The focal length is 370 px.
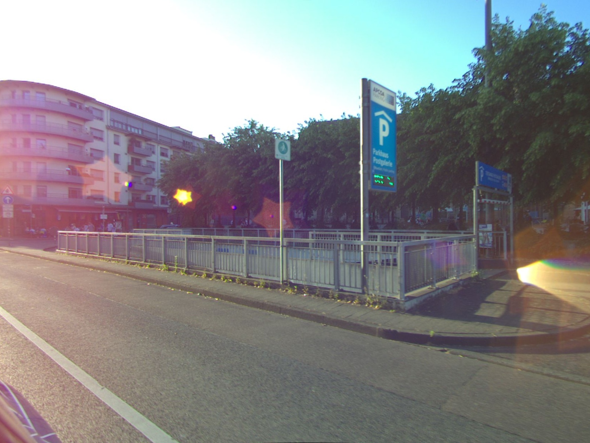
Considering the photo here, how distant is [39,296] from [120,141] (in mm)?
55222

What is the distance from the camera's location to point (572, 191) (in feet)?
38.0

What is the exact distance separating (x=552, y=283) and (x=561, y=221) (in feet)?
19.7

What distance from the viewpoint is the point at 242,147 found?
26.2 m

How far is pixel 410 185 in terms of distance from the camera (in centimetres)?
1679

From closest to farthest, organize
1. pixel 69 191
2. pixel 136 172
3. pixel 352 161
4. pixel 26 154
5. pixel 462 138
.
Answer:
pixel 462 138, pixel 352 161, pixel 26 154, pixel 69 191, pixel 136 172

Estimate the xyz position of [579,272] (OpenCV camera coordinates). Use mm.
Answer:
(8142, 1421, 10189)

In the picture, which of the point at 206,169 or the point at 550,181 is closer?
the point at 550,181

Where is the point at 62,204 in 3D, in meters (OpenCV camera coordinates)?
(-28.82, -2.09, 47.01)

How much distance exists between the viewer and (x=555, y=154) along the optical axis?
11385 millimetres

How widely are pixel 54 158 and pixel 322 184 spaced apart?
40.1 meters

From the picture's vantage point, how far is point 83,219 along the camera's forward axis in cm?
5077

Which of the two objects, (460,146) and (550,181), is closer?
(550,181)

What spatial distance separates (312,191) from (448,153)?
8726mm

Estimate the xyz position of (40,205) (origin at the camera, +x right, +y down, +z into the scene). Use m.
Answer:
(-30.56, -1.90, 45.47)

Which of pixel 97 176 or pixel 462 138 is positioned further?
pixel 97 176

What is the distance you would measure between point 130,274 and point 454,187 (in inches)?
482

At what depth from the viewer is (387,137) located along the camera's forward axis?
23.8 feet

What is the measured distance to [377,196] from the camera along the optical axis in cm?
1932

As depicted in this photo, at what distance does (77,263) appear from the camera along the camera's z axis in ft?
47.8

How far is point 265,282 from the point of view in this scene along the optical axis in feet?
45.8

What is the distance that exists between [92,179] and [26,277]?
4432cm

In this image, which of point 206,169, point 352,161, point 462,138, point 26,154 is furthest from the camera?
point 26,154
